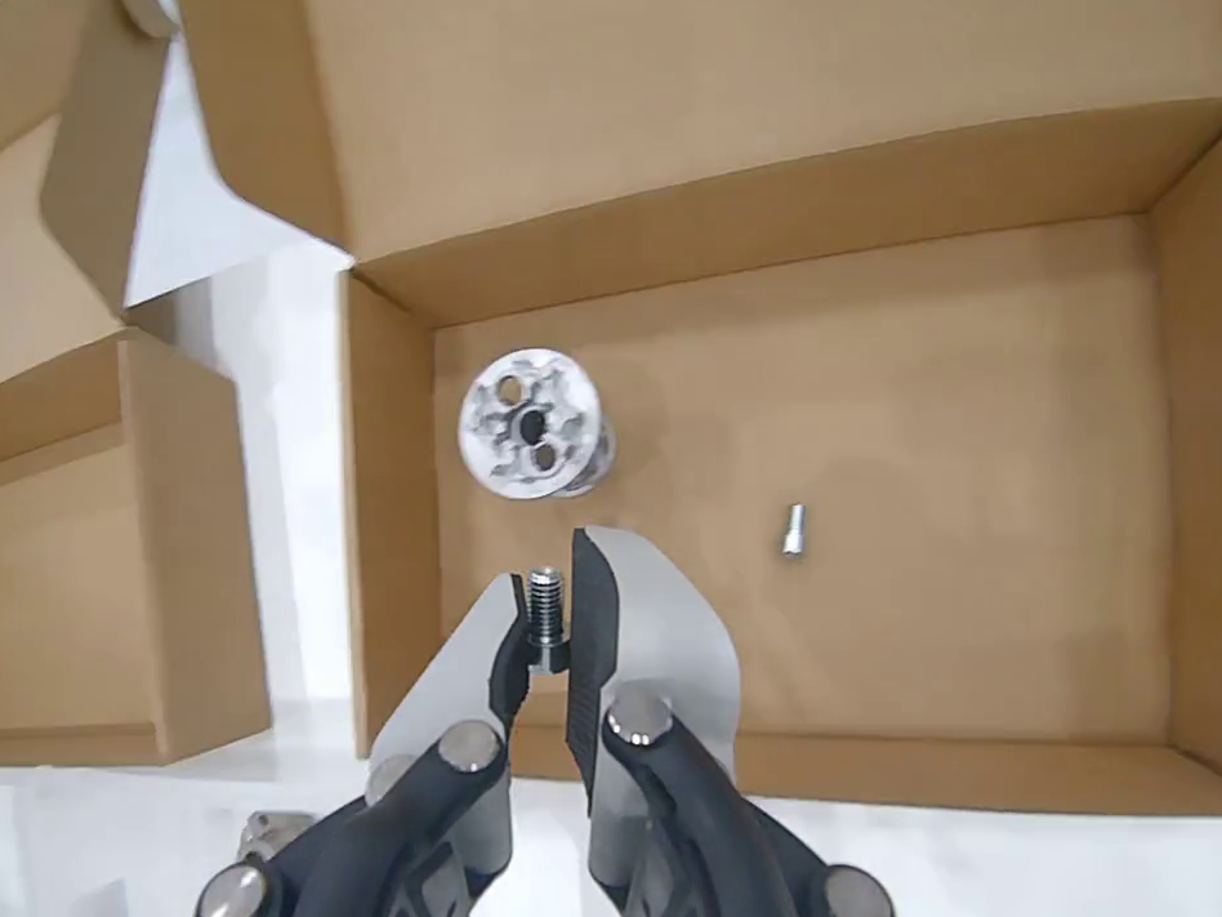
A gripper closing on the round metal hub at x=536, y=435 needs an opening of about 6 cm.
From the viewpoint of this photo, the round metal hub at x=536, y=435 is 24 cm away.
